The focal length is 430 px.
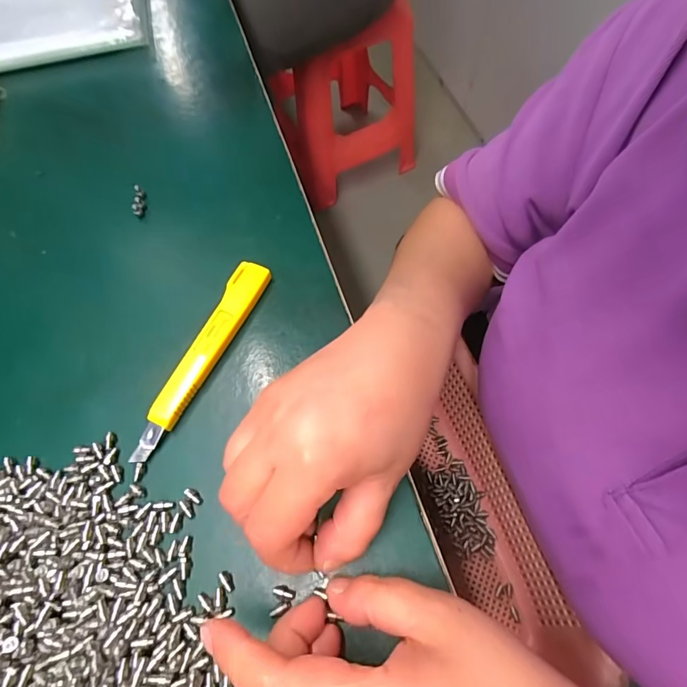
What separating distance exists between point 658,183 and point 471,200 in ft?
0.415

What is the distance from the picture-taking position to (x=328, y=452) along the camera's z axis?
17.4 centimetres

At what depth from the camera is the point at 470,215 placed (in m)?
0.307

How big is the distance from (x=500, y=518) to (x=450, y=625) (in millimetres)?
206

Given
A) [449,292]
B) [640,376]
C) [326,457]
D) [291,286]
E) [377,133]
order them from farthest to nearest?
[377,133] → [291,286] → [449,292] → [640,376] → [326,457]

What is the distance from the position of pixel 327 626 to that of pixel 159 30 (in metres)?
0.517

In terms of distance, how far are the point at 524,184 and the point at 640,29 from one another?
81mm

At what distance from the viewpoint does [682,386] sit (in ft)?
0.596

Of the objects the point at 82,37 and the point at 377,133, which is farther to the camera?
the point at 377,133

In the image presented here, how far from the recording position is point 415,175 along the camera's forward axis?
4.361 feet

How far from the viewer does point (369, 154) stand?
1230 millimetres

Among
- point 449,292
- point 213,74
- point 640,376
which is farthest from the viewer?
point 213,74

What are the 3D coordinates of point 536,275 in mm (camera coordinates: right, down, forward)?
(106, -37, 237)

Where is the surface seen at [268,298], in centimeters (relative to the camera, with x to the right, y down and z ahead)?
(-4.9, -2.9, 27.9)

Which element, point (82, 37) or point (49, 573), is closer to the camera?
point (49, 573)

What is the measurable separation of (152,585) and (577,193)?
0.292 metres

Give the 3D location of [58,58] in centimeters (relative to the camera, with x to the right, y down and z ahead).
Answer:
(-26.3, -26.4, 40.1)

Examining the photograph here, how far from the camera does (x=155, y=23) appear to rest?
1.397ft

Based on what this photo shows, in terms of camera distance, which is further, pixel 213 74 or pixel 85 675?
pixel 213 74

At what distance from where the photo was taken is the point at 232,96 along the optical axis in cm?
37.7

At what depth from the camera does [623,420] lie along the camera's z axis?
0.198m

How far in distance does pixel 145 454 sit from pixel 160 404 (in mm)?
28

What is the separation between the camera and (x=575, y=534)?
0.224 m
